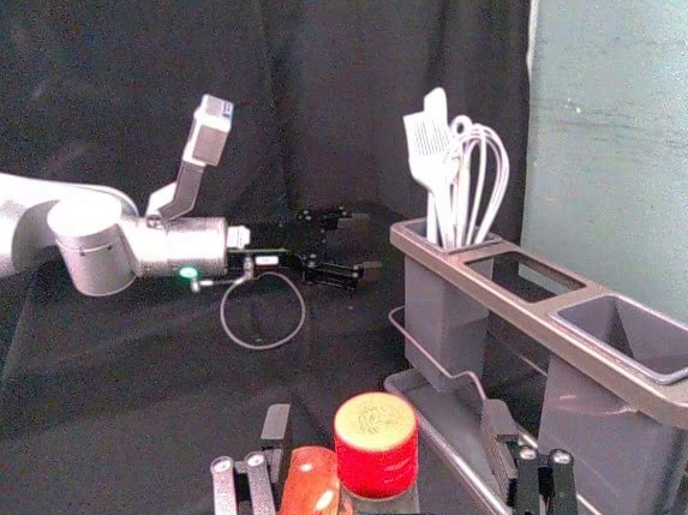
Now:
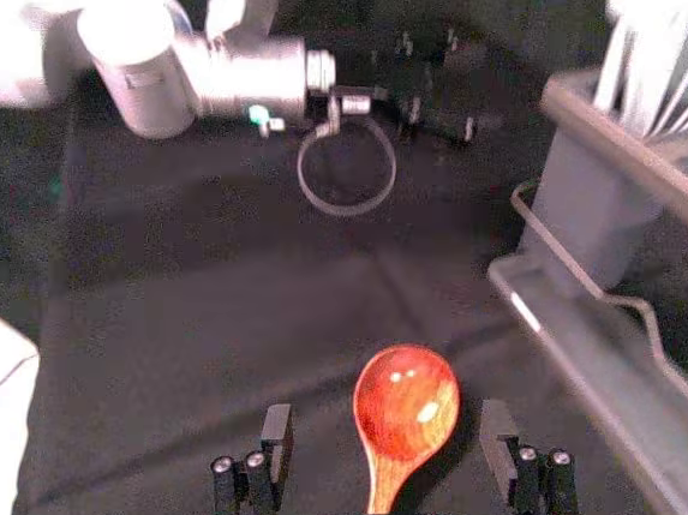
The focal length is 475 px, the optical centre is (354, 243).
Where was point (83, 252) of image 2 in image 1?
[23, 406]
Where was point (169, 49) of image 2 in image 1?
[116, 225]
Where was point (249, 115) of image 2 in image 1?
[180, 273]
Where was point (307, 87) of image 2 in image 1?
[227, 248]
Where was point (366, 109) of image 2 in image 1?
[275, 262]
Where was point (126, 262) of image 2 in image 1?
[64, 410]
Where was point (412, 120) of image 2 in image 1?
[310, 266]
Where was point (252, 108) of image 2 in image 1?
[184, 269]
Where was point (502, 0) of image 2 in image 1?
[400, 185]
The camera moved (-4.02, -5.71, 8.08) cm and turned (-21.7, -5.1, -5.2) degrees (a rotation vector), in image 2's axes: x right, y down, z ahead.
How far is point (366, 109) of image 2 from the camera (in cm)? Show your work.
In image 1: (275, 262)
Lens distortion: small
Corrected for the turn = (275, 262) rotated by (21.7, 5.1, 5.2) degrees = (322, 71)
Shift in x = 322 - 366 = -44 px
Pixels from centre = 322 - 354 = -32 px
Depth = (focal length * move right - pixels from centre * move ahead) / shift = (475 * (-4.02) - (-32) * 8.08) / (-44) = (-1909.5 - (-258.56)) / (-44) = -1650.94 / (-44) = 37.5 cm
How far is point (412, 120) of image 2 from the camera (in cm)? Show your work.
In image 1: (310, 266)
Lens distortion: small
Corrected for the turn = (310, 266) rotated by (21.7, 5.1, 5.2) degrees = (358, 78)
Shift in x = 358 - 412 = -54 px
Pixels from centre = 358 - 354 = 4 px
Depth = (focal length * move right - pixels from centre * move ahead) / shift = (475 * (-4.02) - 4 * 8.08) / (-54) = (-1909.5 - 32.32) / (-54) = -1941.82 / (-54) = 36.0 cm
